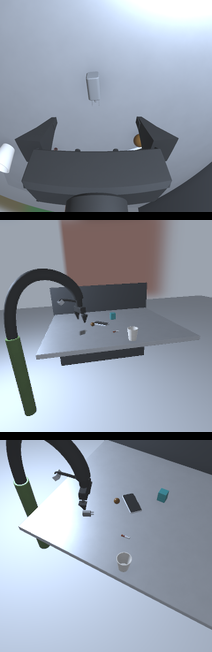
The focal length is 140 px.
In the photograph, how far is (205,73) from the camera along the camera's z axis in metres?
0.256

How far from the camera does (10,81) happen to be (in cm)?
24.4

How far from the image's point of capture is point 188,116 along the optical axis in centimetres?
32.5

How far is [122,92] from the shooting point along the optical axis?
27.5cm

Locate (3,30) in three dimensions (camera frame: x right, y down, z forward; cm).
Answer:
(-18.4, -14.0, 18.3)

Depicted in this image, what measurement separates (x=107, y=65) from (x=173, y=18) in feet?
0.487

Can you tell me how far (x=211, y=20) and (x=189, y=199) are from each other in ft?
2.466

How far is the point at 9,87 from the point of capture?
251mm

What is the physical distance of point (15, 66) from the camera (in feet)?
0.743

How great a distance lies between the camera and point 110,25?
0.202 m

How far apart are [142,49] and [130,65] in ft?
0.118

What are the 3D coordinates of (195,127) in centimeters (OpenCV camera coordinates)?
(26.1, 6.1, 35.2)

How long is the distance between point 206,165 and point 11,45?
84.7 centimetres

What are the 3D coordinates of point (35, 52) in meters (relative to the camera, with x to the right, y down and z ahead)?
(-0.123, -0.097, 0.217)

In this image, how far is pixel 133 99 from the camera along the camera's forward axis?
28.6 centimetres

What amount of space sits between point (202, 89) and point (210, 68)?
56 mm

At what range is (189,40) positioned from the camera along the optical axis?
216mm

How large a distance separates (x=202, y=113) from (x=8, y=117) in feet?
1.678
